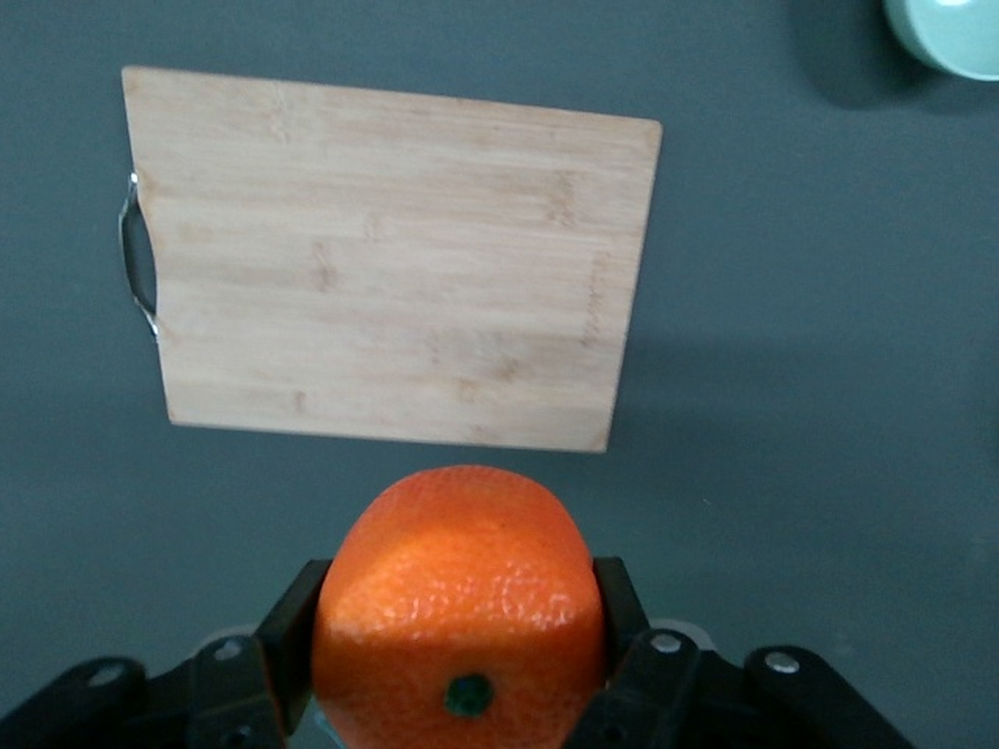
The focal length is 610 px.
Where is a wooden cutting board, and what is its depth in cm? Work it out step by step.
Position in the image: (391, 259)
Edge pixels: (152, 244), (633, 292)
Apparent size = √((633 - 152)² + (292 - 244)²) = 483 px
Actual size ≈ 32.6 cm
Depth = focal length · actual size / apparent size = 610 · 32.6 / 483 = 41.2 cm
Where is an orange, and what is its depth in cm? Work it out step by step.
Position in the image: (456, 606)
Edge pixels: (317, 607), (601, 607)
Apparent size = 601 - 317 = 284 px
Actual size ≈ 6.1 cm
Depth = focal length · actual size / apparent size = 610 · 6.1 / 284 = 13.1 cm
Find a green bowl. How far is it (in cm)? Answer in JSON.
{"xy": [949, 33], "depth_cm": 36.2}
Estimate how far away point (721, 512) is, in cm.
51.1
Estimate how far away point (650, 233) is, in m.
0.42
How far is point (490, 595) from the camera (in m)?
0.12
